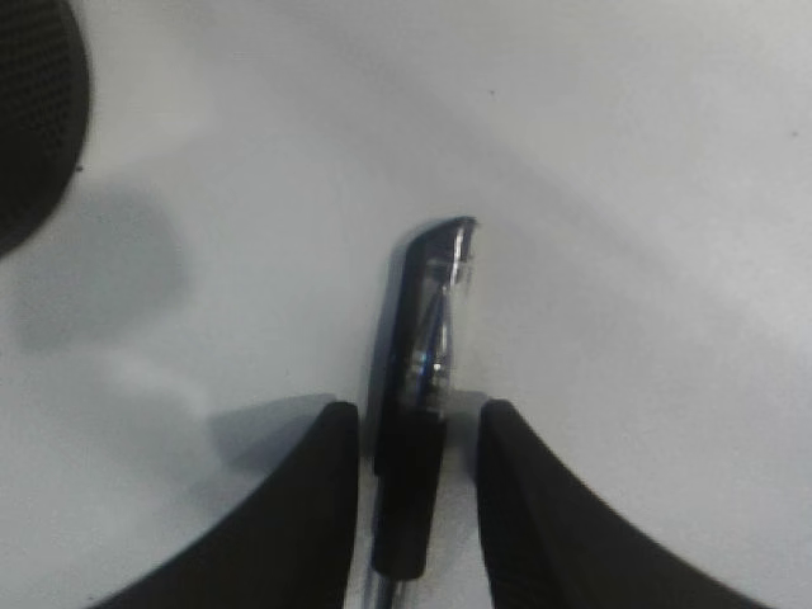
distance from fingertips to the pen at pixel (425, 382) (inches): 0.5
